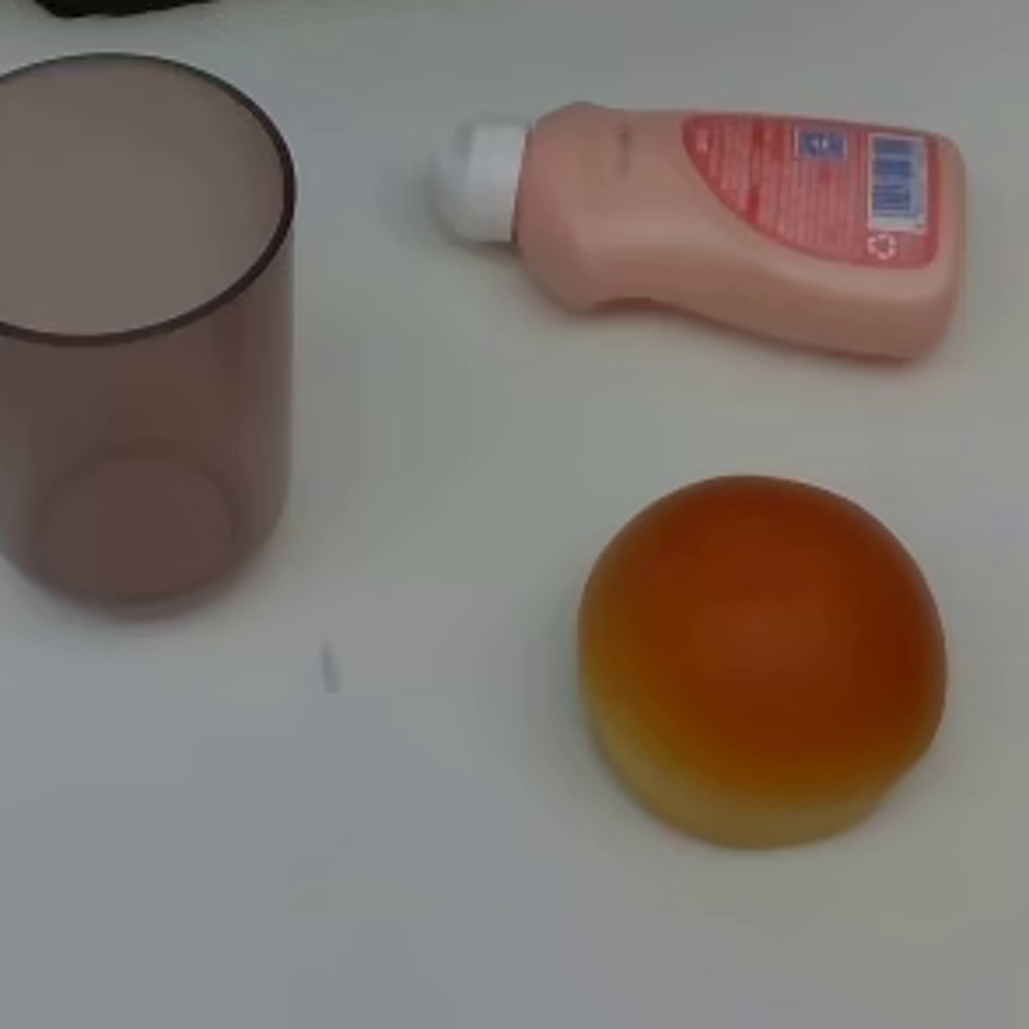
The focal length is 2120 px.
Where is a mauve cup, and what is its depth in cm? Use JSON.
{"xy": [96, 211], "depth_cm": 39.1}
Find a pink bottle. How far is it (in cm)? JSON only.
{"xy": [789, 229], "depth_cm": 44.9}
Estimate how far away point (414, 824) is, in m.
0.402
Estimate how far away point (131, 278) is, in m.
0.393
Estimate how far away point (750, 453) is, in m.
0.454
